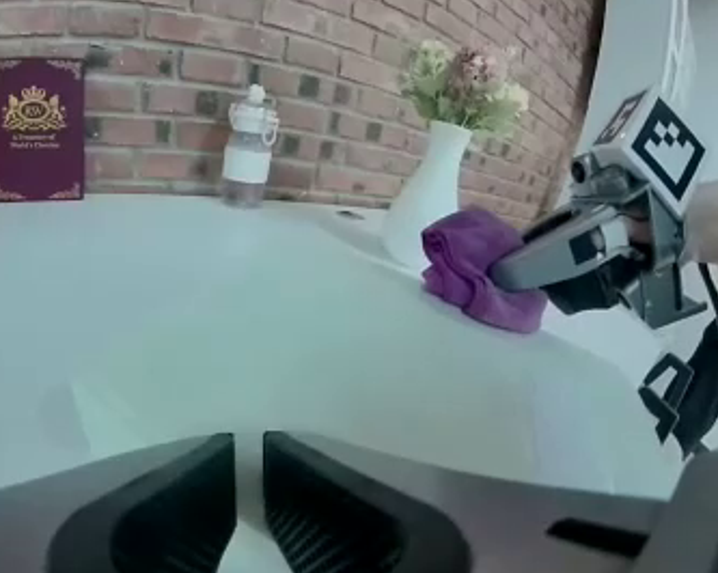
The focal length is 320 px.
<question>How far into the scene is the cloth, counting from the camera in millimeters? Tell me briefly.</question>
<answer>264mm from the camera.</answer>
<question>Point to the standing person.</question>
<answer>I can't spot any standing person.</answer>
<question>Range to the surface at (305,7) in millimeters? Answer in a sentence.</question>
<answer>Its depth is about 482mm.</answer>
